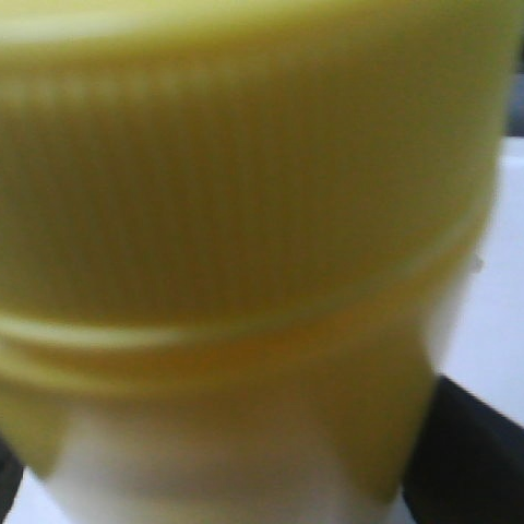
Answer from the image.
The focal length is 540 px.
Input: how far left right up down to get on the cup @ 180,228
Output: 0.9 cm left and 3.8 cm up.
